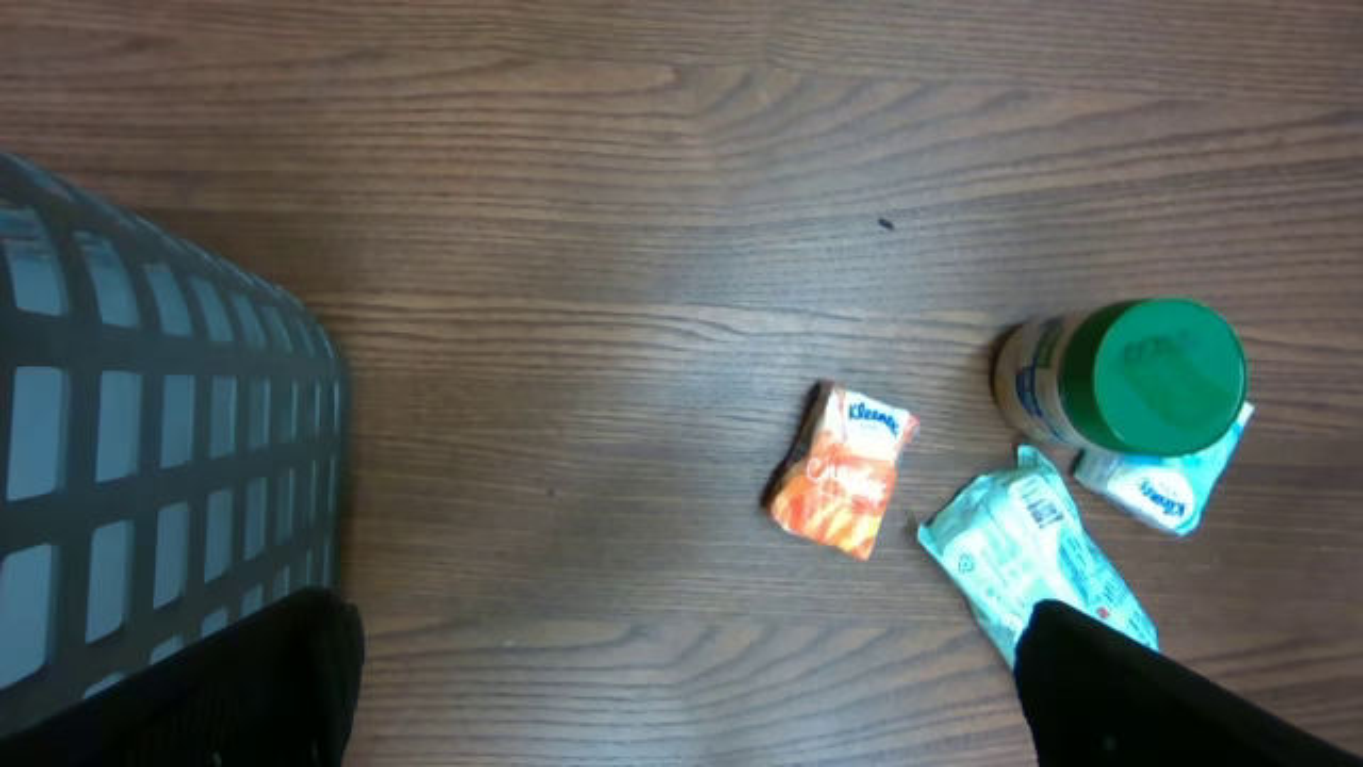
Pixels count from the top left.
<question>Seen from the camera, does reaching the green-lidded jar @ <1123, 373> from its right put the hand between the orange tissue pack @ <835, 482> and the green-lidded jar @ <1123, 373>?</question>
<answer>no</answer>
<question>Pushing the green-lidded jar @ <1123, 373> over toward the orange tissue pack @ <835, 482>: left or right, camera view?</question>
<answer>left</answer>
